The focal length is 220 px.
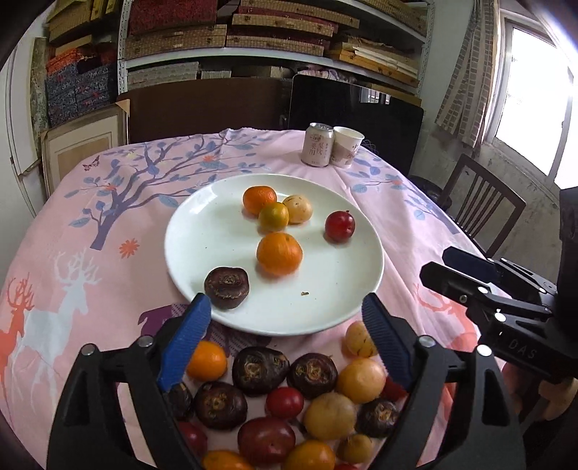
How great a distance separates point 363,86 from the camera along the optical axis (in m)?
1.100

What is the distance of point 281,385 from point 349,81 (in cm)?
155.1

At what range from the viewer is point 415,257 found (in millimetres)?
286

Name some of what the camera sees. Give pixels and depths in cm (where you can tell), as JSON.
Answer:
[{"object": "drink can", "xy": [318, 145], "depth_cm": 44.2}, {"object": "yellow speckled fruit", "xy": [298, 209], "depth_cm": 28.9}, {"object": "red plum", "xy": [340, 227], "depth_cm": 27.3}, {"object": "white plate", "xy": [217, 231], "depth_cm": 27.3}, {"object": "dark brown fruit", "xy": [227, 287], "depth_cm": 19.0}, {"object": "wooden chair", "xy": [480, 206]}]

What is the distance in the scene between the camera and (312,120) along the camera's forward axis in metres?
1.077

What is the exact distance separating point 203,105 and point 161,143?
62.7 cm

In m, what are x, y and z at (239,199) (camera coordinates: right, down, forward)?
(-0.067, -0.057, 0.318)

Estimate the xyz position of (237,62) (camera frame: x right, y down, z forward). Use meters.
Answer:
(-0.270, -0.986, 0.935)

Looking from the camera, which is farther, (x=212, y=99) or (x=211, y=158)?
(x=212, y=99)

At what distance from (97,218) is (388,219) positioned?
493mm

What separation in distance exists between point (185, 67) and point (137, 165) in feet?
2.770

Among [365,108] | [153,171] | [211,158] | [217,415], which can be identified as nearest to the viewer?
[217,415]

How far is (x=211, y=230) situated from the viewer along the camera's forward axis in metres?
0.273

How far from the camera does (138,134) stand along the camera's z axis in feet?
2.895

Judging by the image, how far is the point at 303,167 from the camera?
465 millimetres

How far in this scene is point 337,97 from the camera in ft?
3.316

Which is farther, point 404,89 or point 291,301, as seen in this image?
point 404,89

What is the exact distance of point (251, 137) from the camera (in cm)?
55.1
